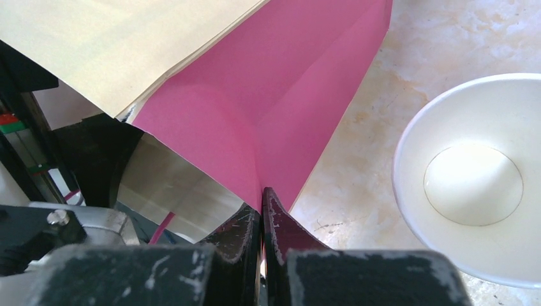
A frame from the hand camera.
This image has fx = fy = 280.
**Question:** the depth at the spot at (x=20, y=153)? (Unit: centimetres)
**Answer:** Estimated at 11.1 centimetres.

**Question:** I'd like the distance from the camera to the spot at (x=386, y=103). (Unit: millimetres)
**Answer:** It's 276 millimetres away.

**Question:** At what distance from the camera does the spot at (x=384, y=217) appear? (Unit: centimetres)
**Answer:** It's about 26.5 centimetres away.

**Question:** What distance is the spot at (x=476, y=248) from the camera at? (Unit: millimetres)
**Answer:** That's 148 millimetres.

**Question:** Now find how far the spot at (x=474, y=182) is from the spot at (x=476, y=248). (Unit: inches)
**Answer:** Looks like 2.9 inches.

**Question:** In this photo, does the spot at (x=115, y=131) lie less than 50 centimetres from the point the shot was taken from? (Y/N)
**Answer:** Y

